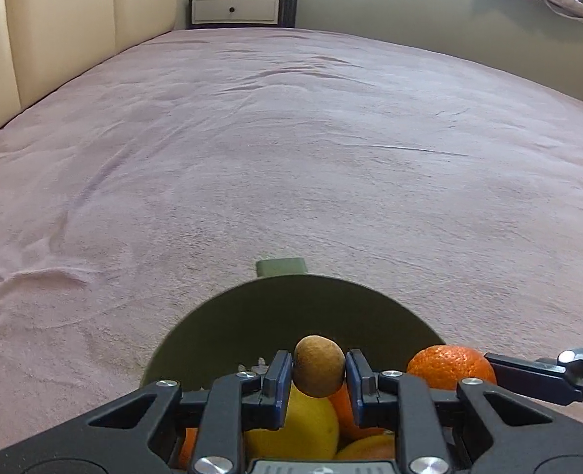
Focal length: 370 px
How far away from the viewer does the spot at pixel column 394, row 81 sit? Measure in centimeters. 86.1 centimeters
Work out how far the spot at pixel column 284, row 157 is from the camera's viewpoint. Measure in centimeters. 52.8 centimeters
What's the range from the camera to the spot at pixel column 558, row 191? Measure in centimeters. 52.1 centimeters
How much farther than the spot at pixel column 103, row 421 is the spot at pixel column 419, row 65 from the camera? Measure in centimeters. 96.2 centimeters
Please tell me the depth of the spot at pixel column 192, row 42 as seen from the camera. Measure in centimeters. 114.8 centimeters
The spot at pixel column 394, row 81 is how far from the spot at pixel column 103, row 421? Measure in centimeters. 95.5 centimeters
